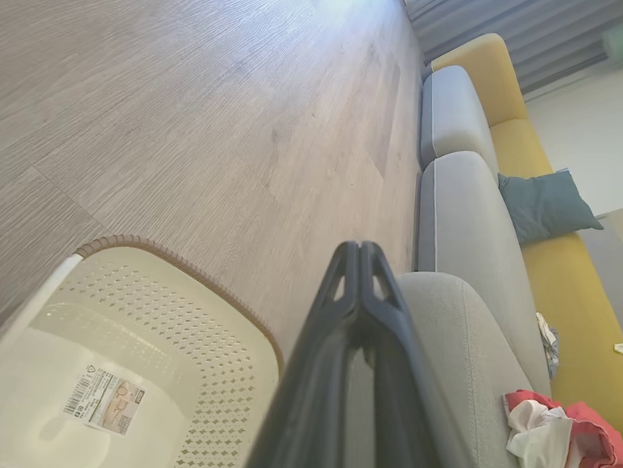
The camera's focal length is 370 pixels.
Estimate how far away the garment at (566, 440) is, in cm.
53.0
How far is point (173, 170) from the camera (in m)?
0.616
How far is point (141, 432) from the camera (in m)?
0.436
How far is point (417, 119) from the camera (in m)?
2.329
